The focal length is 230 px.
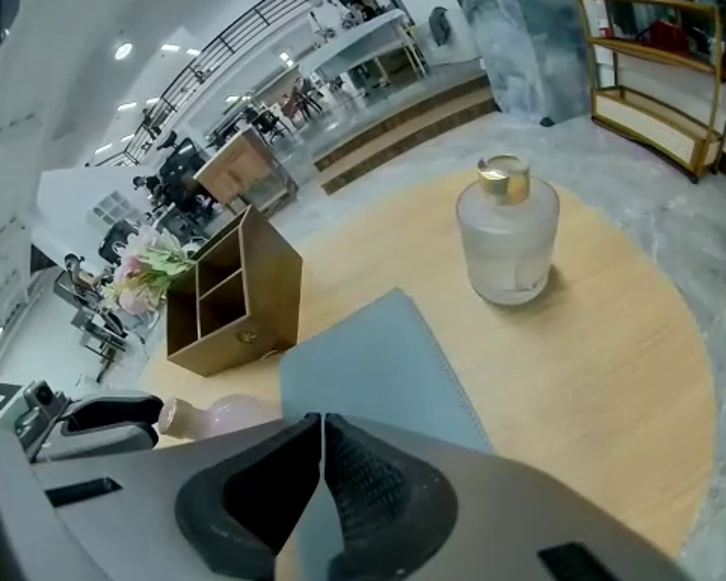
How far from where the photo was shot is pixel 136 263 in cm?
23.6

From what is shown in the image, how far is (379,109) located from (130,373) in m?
4.11

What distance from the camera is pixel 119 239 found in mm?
2144

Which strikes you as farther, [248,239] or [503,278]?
[248,239]

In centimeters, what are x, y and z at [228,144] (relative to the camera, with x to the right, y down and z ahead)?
(-103.1, -121.2, 146.9)

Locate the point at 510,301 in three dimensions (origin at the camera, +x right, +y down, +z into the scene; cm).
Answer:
(10.9, 0.7, 15.9)

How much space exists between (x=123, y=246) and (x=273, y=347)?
12.584ft

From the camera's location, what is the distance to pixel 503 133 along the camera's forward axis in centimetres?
114.4

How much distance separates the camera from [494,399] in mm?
137

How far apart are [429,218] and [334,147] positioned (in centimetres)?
192.6

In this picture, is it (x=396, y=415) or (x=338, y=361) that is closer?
(x=396, y=415)

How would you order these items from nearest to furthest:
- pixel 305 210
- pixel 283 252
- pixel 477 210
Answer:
pixel 477 210
pixel 283 252
pixel 305 210

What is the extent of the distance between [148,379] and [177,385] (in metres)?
0.22

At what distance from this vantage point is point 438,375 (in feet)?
0.51

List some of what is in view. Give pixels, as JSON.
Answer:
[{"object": "container", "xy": [227, 415]}]

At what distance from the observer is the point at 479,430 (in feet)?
0.40

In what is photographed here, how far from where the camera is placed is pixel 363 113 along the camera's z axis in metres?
1.84

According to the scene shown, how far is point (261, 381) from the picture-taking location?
234mm
